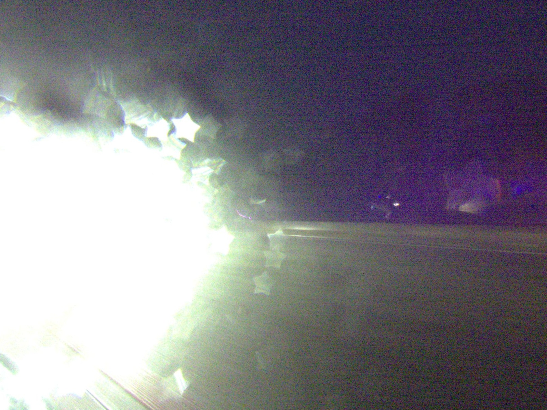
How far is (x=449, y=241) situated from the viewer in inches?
493

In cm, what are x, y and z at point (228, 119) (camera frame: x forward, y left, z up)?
(201, 26, 49)

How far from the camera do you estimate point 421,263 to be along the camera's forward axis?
8.62 meters

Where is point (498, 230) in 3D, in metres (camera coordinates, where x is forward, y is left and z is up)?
(11.54, -7.85, -0.87)

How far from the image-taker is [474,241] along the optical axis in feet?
39.1

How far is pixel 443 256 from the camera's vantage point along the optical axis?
988cm

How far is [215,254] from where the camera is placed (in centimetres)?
1146

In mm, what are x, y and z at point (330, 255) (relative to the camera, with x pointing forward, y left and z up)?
(10567, -1795, -1525)

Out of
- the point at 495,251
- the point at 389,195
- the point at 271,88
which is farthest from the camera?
the point at 389,195

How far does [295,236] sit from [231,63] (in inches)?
648

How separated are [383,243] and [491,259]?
4.91 meters

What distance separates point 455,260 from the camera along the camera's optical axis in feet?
29.8

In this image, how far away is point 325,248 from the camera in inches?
492

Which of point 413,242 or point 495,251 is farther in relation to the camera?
point 413,242

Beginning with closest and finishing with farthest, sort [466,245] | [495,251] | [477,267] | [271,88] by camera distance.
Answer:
[271,88] → [477,267] → [495,251] → [466,245]

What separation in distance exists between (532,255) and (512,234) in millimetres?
1796

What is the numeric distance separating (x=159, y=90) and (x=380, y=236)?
14.2 metres

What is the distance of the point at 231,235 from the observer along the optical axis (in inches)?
750

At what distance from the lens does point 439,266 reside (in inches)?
324

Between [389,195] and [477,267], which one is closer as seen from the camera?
[477,267]

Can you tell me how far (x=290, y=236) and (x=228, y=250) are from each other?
5957mm

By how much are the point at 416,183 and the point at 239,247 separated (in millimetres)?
46938
